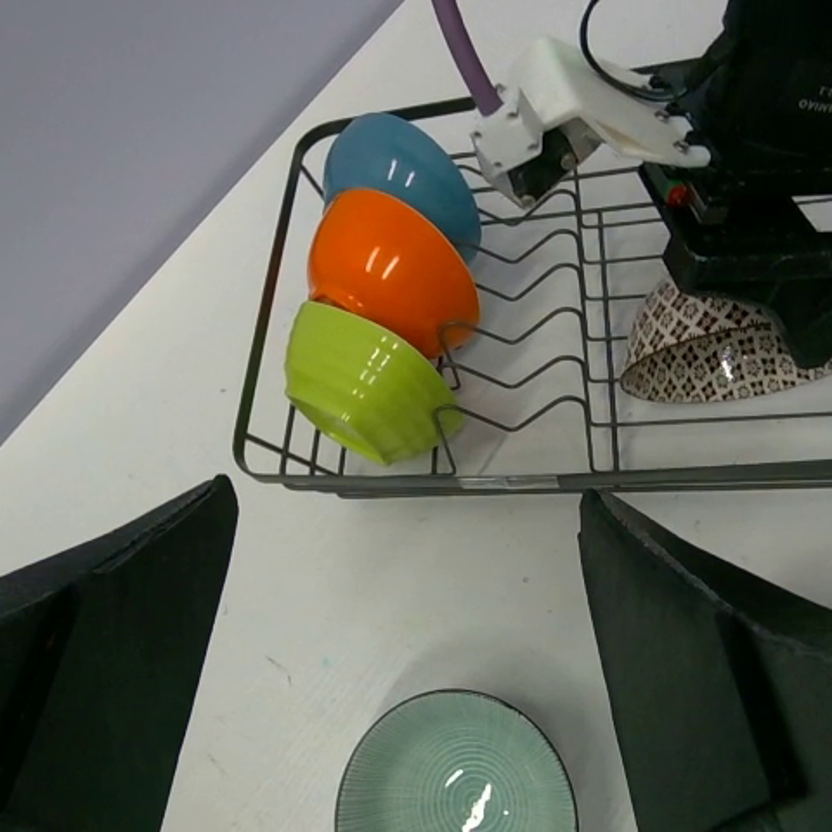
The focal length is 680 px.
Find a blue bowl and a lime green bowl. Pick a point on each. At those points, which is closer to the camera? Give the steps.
Blue bowl: at (383, 155), depth ≈ 40.0 cm
Lime green bowl: at (359, 382), depth ≈ 35.2 cm
Compare the depths: 35.2 < 40.0
Answer: lime green bowl
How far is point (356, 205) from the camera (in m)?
0.384
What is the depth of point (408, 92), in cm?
61.2
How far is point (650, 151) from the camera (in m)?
0.223
